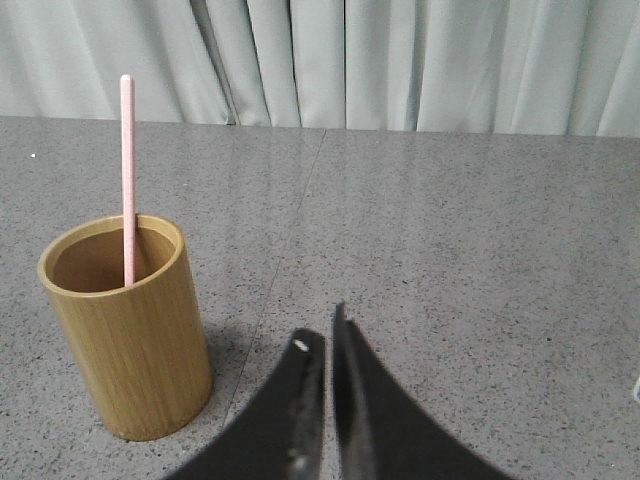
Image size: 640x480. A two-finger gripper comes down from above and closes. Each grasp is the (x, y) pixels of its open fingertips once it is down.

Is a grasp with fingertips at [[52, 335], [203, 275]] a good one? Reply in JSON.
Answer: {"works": true}

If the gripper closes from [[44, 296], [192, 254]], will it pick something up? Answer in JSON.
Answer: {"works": true}

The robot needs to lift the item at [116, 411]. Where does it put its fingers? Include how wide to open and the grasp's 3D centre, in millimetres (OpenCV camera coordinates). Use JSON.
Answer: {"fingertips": [[41, 290], [189, 246]], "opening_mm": 90, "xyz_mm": [-126, 25, 317]}

